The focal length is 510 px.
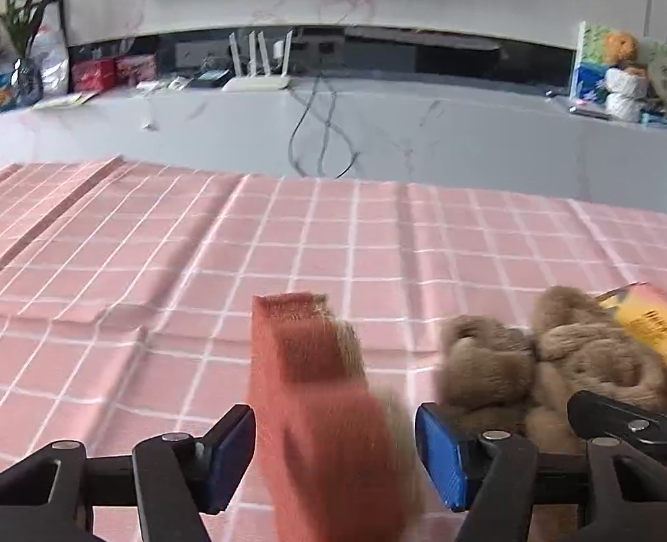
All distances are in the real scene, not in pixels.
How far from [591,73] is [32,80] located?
1932mm

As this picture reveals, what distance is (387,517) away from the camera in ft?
0.385

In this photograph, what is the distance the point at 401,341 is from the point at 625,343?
0.130 meters

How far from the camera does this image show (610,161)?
53.02 inches

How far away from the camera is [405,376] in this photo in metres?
0.267

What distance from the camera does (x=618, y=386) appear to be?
0.194 m

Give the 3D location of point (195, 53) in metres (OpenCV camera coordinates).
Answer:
(-0.468, -0.747, 1.561)

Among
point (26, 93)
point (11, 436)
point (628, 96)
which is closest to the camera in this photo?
point (11, 436)

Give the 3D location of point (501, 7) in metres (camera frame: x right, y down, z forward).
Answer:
(0.531, -0.844, 1.377)

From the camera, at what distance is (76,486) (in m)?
0.071

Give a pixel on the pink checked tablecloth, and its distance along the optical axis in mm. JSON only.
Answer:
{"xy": [62, 284], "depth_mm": 344}

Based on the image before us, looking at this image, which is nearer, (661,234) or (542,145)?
(661,234)

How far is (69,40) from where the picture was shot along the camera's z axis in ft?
5.143

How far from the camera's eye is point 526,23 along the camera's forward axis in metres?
1.392

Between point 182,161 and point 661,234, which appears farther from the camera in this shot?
point 182,161

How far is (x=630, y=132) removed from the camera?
50.77 inches

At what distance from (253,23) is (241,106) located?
0.352 meters

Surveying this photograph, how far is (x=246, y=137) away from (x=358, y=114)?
0.339 m
